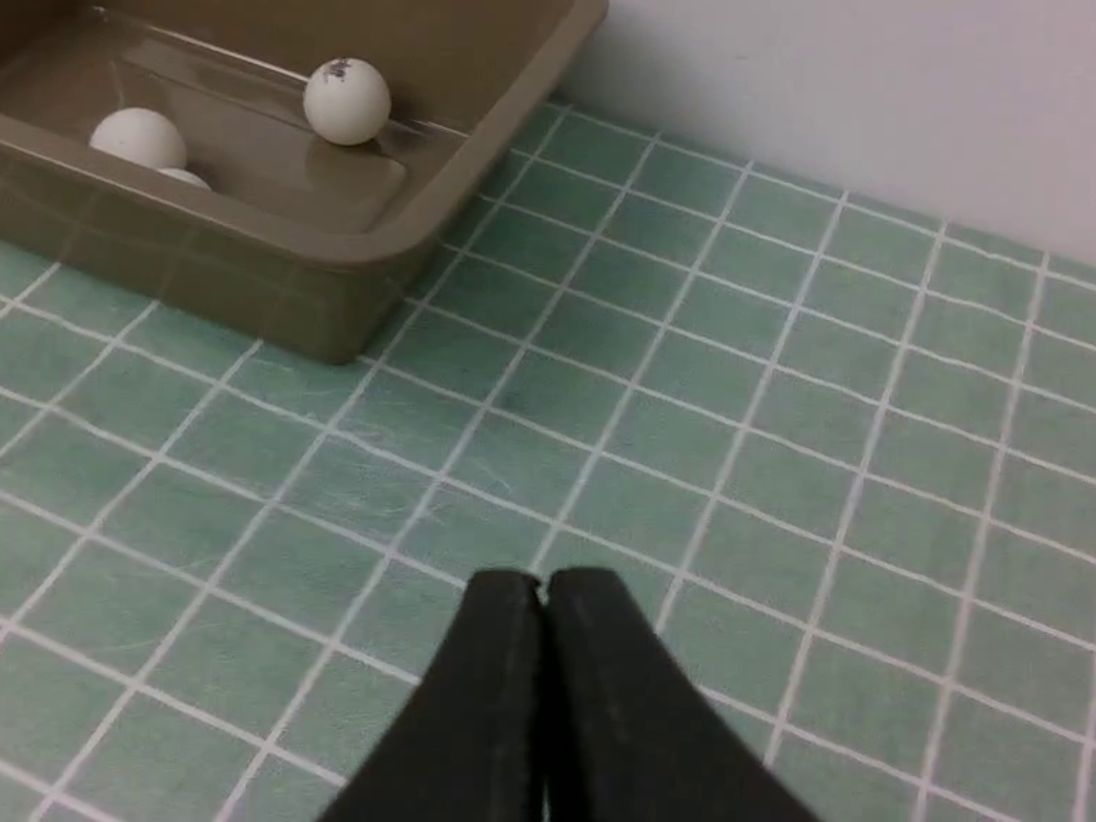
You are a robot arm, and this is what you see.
**Question:** How wide must the gripper open to fit around the ball at (343, 96), in cm?
**Answer:** ~4.1 centimetres.

